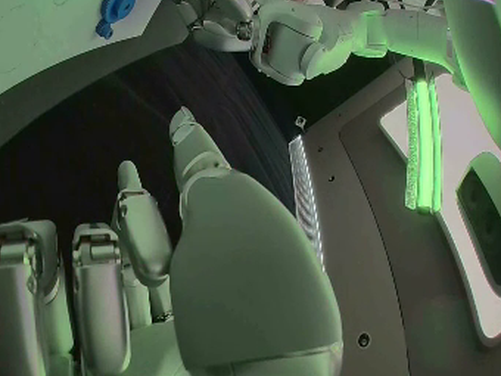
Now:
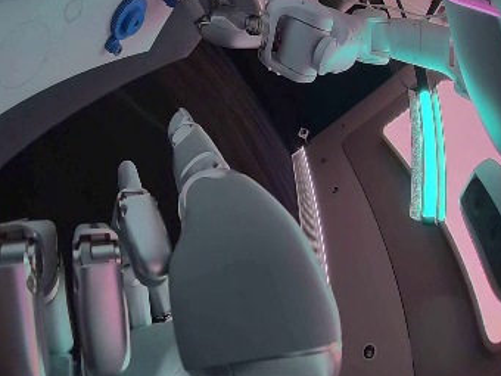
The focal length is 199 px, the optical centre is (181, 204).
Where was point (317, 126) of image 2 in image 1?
[314, 115]
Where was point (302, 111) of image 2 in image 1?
[299, 99]
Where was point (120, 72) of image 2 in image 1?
[112, 57]
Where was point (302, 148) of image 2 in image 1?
[299, 136]
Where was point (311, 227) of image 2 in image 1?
[307, 213]
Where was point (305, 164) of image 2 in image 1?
[302, 154]
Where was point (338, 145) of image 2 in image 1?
[335, 134]
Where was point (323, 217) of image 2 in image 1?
[319, 205]
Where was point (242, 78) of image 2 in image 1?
[239, 66]
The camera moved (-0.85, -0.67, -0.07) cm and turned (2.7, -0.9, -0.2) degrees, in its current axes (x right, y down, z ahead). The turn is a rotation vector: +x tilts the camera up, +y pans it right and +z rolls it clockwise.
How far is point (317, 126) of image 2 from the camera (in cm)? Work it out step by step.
In image 1: (314, 115)
Lens distortion: too large to triangulate
Depth by eye ~ 231.2 cm
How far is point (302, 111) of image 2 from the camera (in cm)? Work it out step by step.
In image 1: (299, 99)
Lens distortion: too large to triangulate
Depth by eye ~ 229.2 cm
